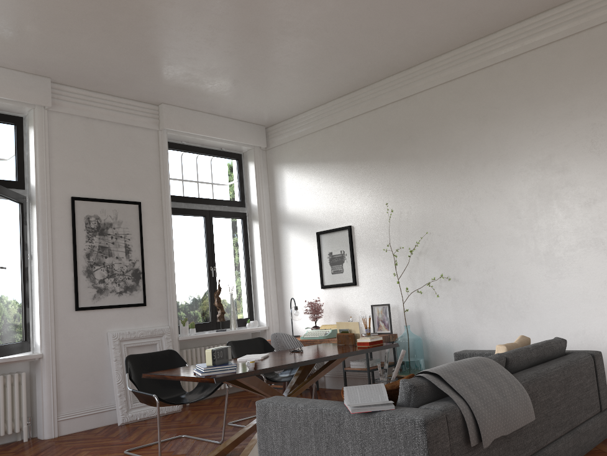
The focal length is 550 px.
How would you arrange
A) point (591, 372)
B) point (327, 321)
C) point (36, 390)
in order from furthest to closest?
point (327, 321)
point (36, 390)
point (591, 372)

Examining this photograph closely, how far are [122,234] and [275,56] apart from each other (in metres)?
2.83

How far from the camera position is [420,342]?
6.35 metres

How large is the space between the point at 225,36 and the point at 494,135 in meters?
3.09

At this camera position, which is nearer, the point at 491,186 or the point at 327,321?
the point at 491,186

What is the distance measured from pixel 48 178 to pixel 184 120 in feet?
6.65

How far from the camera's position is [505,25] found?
6.00 metres

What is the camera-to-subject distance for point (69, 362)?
20.1 ft

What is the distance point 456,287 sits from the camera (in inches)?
250

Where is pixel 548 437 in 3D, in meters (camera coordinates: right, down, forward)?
(1.56, 1.33, 3.48)

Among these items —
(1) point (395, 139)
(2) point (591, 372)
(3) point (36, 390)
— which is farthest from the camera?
(1) point (395, 139)

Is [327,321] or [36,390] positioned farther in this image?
[327,321]

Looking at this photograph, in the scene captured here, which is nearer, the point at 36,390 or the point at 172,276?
the point at 36,390

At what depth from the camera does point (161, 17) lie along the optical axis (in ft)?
17.2

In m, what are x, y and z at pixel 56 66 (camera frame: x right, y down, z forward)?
(-2.70, -1.76, 6.06)

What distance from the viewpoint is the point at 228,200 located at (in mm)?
8467

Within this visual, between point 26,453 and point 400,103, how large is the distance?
567 cm

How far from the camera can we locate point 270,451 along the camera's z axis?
3.29 meters

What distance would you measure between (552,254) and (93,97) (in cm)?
556

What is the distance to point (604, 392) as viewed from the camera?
4.32 meters

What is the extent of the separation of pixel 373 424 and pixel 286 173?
19.7 feet

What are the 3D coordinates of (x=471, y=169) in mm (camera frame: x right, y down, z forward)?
(1908, -663, 6285)

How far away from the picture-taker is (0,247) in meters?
5.64
